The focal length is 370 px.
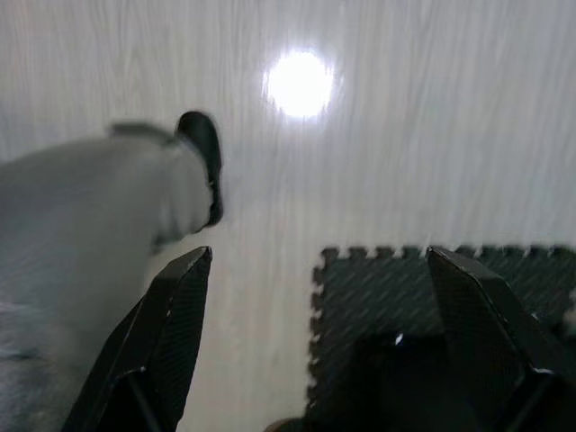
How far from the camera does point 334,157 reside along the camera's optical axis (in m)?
0.65

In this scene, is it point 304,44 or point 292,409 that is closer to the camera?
point 304,44

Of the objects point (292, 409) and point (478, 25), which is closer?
point (478, 25)

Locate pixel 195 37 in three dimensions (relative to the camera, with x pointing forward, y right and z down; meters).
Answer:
(0.594, -0.149, -0.286)

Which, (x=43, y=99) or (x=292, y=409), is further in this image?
(x=292, y=409)

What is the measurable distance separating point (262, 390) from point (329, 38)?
2.289 ft

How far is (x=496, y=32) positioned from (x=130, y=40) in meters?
0.60

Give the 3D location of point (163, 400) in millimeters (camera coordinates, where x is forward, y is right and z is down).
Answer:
(74, -25, 37)

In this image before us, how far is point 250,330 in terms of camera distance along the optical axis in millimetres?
748

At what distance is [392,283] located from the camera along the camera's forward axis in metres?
0.71

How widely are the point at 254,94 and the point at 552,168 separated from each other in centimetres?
56.4

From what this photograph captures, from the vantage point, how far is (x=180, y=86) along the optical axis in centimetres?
61.2

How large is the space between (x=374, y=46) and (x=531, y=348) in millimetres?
626

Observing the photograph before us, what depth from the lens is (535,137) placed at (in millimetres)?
668

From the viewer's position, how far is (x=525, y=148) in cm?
67.2

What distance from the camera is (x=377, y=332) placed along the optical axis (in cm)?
72.5

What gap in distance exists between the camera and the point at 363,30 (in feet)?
1.97

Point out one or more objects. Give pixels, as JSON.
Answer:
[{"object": "dark foam mat", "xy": [433, 298]}]
